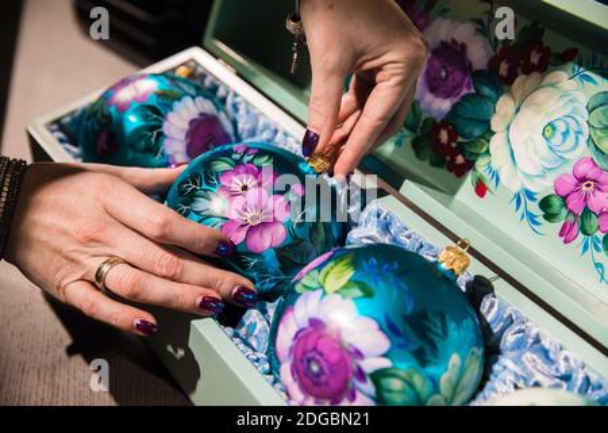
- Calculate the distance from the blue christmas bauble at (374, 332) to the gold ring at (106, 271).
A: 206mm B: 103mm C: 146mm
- C
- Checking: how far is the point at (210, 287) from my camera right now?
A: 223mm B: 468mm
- B
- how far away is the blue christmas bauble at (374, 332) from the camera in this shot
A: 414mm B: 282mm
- A
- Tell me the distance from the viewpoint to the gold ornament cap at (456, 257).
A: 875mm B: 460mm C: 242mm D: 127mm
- B
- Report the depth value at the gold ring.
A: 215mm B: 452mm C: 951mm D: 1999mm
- B
